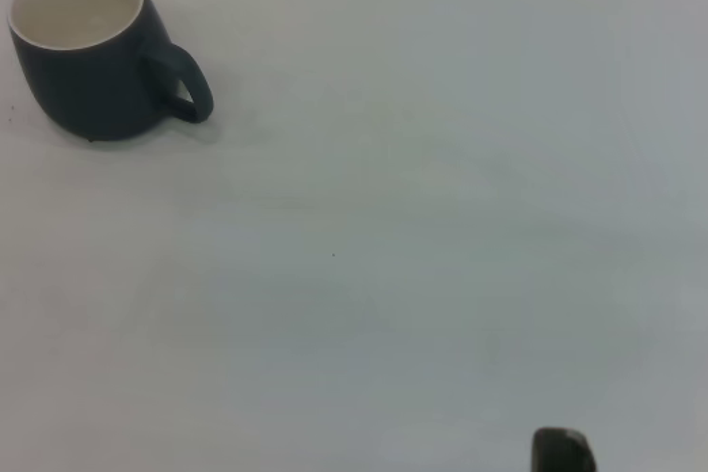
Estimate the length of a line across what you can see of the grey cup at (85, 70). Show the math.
Actual span ≈ 9.6 cm
Edge pixels: (38, 103), (160, 19)
Apparent span = √((160 − 38)² + (103 − 19)²) = 148 px
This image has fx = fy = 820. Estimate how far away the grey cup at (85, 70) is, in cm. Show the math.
Distance from the camera = focal length × actual span ÷ apparent span = 820 × 9.6 ÷ 148 = 53.2 cm
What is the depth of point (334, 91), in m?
0.59
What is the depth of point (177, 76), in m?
0.53
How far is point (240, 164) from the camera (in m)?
0.56
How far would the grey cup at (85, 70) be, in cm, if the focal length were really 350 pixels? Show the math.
Distance from the camera = focal length × actual span ÷ apparent span = 350 × 9.6 ÷ 148 = 22.7 cm
